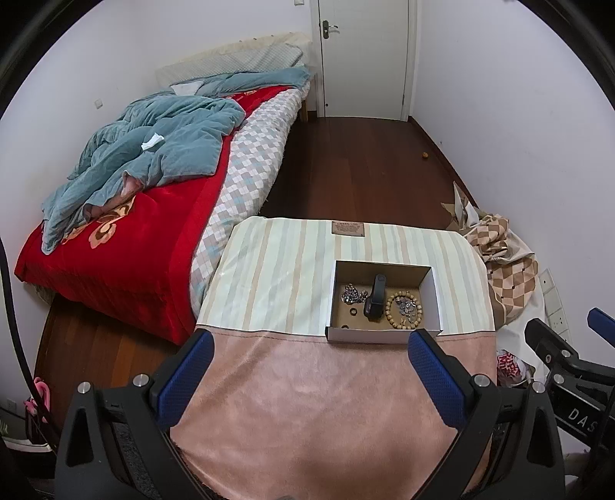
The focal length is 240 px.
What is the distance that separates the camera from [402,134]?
5.964 ft

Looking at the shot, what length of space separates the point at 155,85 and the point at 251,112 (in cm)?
178.7

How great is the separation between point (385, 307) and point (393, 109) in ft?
7.691

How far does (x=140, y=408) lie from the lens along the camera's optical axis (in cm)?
5.0

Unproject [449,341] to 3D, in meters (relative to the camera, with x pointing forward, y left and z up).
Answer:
(0.364, -0.259, -0.148)

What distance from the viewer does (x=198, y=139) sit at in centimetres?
64.4

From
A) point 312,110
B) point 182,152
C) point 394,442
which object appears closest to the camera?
point 394,442

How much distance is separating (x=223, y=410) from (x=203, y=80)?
243.3cm

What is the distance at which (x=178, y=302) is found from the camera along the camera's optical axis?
0.457m

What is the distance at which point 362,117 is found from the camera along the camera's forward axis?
2.067 meters

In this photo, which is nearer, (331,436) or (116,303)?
(331,436)

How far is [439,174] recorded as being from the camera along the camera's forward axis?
4.717 ft

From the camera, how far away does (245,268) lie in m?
0.485

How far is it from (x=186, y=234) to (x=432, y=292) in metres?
0.514

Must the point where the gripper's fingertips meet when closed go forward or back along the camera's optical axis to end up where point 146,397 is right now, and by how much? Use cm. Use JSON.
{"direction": "back", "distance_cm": 7.3}

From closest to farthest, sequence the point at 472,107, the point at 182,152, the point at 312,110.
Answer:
the point at 182,152 < the point at 472,107 < the point at 312,110

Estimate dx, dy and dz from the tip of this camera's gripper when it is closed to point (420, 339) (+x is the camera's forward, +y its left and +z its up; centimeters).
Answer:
(-3.2, -5.3, -0.2)

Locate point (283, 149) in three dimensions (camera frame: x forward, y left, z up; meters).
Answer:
(0.856, 0.104, 0.443)

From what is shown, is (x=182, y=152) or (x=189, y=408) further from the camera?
(x=182, y=152)

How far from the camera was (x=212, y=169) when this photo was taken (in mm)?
629

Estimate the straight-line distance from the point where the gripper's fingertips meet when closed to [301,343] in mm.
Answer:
279

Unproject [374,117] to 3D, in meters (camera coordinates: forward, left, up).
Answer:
(2.048, -0.669, 1.484)

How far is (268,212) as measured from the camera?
126.0 centimetres

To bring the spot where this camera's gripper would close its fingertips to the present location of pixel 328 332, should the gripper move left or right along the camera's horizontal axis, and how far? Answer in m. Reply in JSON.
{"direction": "right", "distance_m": 0.030}

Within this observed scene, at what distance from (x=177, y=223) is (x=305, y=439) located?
52.6 centimetres

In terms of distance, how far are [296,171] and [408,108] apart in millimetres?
1523

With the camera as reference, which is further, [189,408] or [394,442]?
[189,408]
